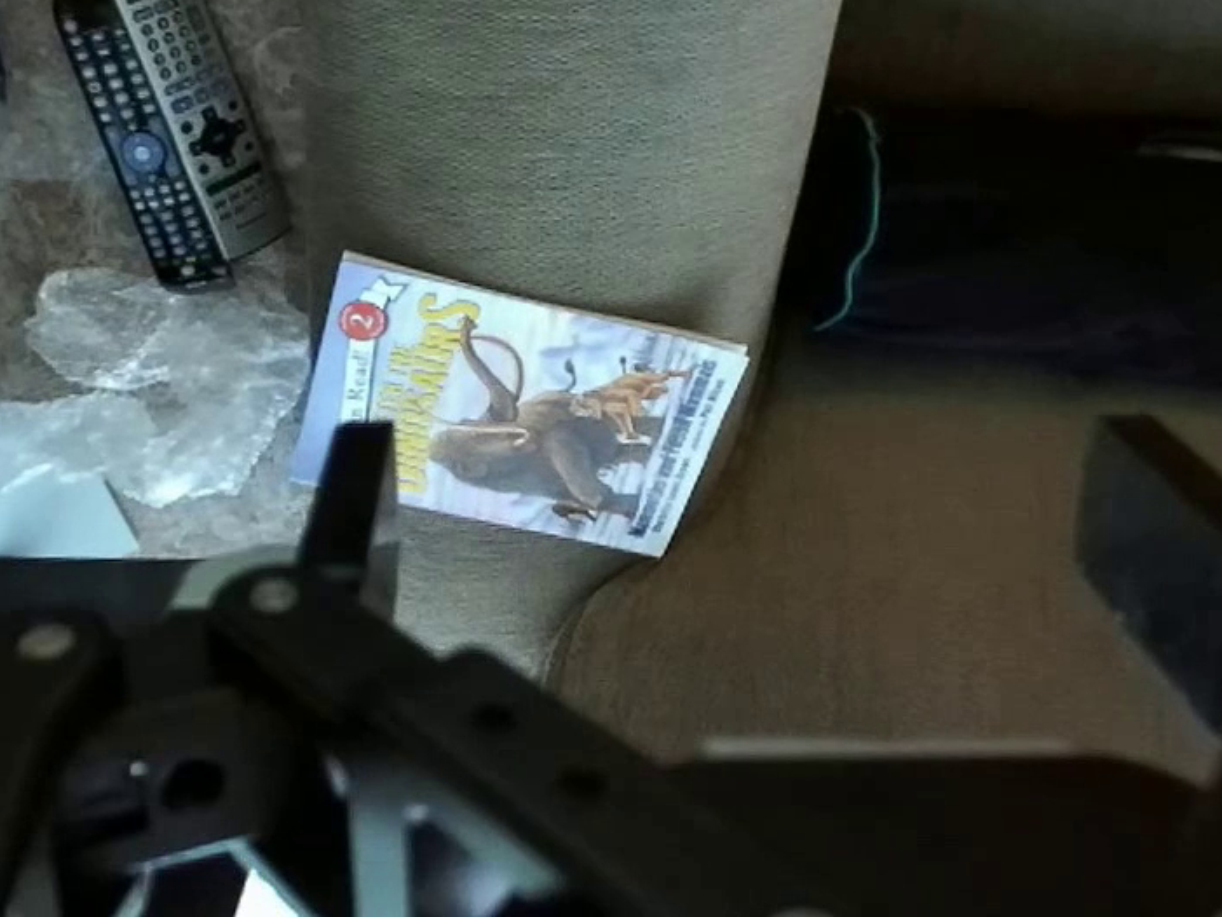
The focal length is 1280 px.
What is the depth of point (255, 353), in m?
0.876
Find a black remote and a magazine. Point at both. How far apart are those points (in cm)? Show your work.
Black remote: pixel (100, 51), depth ≈ 74.1 cm
Magazine: pixel (556, 405), depth ≈ 73.6 cm
Offset across the image ≈ 33.4 cm
Depth offset = 74.1 − 73.6 = 0.5 cm
Distance = √(offset across the image² + depth offset²) = √(33.4² + 0.5²) = 33.4 cm
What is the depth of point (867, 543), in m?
0.804
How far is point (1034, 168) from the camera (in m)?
0.808
